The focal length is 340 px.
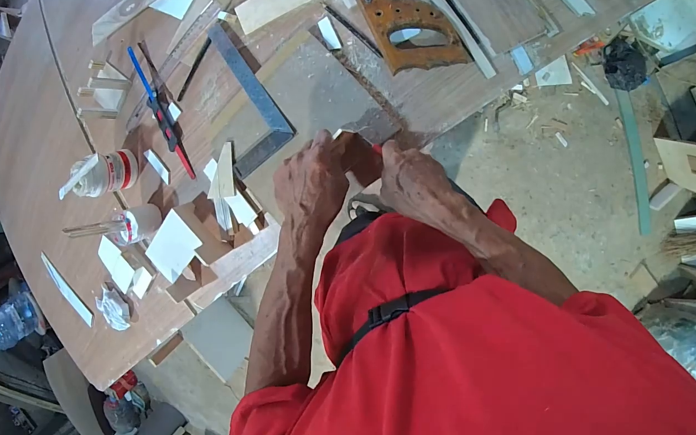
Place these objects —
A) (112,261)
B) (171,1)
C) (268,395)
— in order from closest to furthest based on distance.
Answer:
1. (268,395)
2. (171,1)
3. (112,261)

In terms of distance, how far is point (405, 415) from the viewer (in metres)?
0.192

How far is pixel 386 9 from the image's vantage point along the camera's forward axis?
1.343 feet

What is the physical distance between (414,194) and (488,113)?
0.907m

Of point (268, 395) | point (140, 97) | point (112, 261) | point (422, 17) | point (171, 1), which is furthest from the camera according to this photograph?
point (112, 261)

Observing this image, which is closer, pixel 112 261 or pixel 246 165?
pixel 246 165

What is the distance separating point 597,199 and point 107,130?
5.373ft

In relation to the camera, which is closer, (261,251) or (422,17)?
(422,17)

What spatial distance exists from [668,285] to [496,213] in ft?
5.008

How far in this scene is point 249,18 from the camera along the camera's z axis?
0.463 meters

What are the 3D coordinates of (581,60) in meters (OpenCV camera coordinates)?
(0.881, -0.619, 0.976)

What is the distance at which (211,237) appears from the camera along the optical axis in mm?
568

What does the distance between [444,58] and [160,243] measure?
55.0 cm

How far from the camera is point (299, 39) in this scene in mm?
452

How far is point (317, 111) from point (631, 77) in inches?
49.65

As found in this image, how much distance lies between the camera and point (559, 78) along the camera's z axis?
0.972 m

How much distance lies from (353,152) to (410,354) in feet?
1.053

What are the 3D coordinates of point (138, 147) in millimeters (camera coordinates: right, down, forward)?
(-420, -146, 581)

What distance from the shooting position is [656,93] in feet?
3.033

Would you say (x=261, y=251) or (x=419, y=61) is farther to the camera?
(x=261, y=251)

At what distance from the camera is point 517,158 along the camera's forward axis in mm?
1145

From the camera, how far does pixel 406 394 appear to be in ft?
0.692

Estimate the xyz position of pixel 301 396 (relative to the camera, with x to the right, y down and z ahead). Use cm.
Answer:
(-5.1, 18.9, 32.5)
